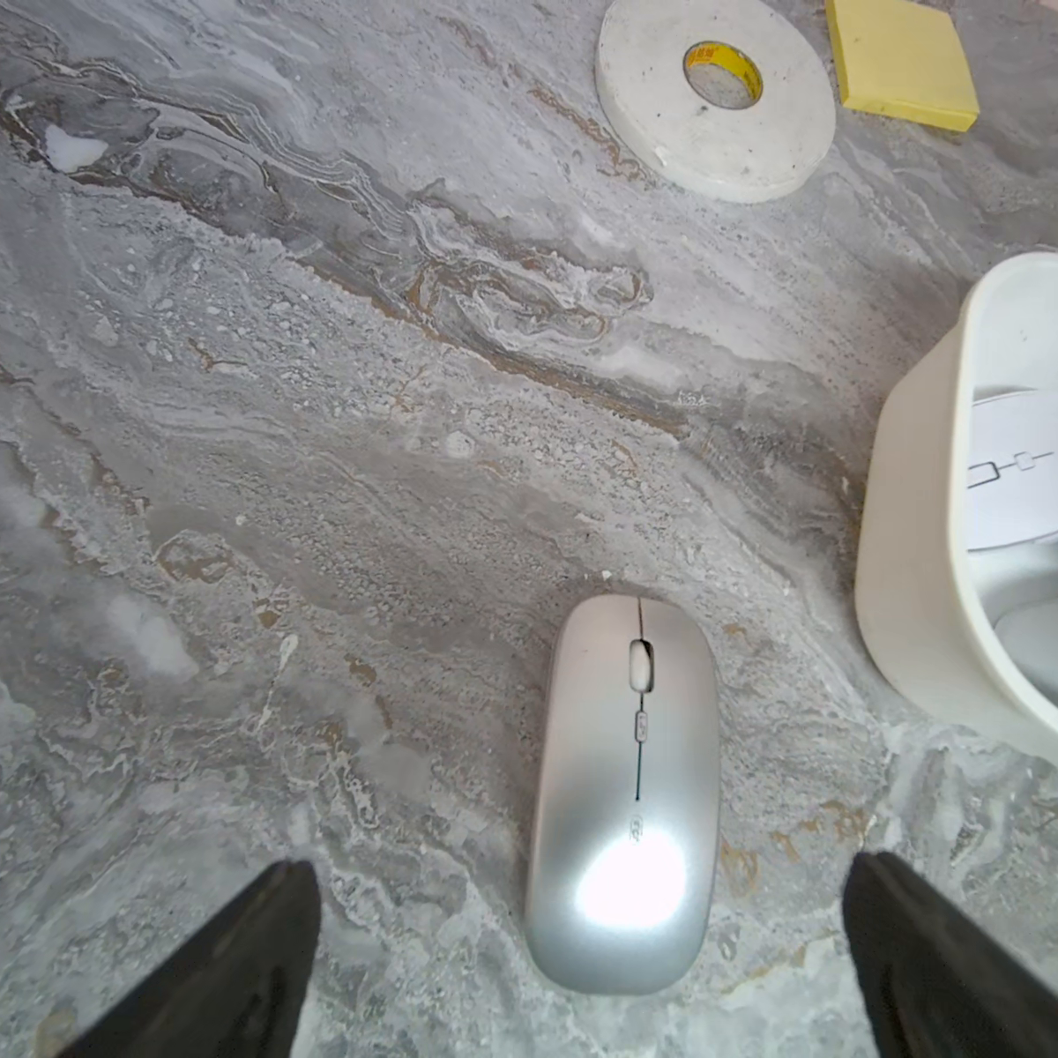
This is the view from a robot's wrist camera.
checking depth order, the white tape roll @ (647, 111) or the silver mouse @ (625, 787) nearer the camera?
silver mouse
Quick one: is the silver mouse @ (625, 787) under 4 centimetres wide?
No.
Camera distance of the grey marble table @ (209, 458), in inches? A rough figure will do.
8
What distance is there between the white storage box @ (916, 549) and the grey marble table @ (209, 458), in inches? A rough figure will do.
9
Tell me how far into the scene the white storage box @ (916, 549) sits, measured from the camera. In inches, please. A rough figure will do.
7
